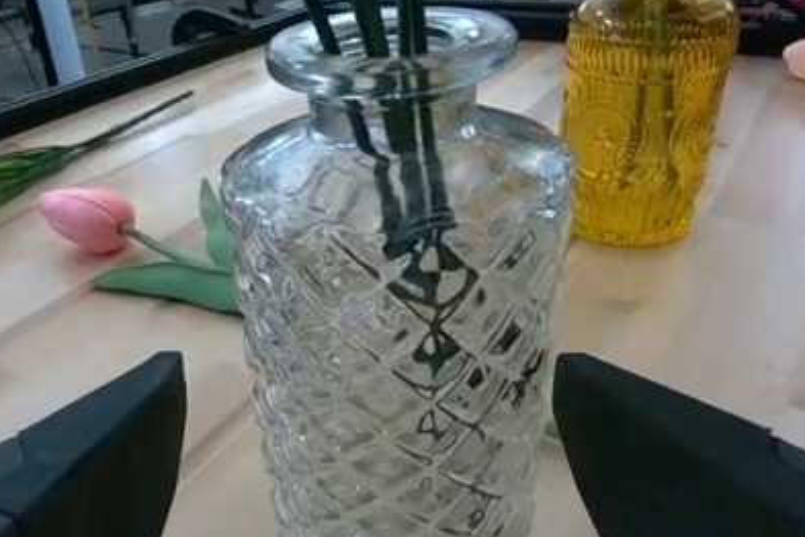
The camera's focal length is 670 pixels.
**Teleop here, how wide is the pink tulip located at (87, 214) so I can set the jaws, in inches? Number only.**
1.6

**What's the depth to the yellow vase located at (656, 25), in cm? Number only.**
25.3

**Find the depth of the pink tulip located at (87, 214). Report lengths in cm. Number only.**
31.5

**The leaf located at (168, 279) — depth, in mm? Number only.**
288

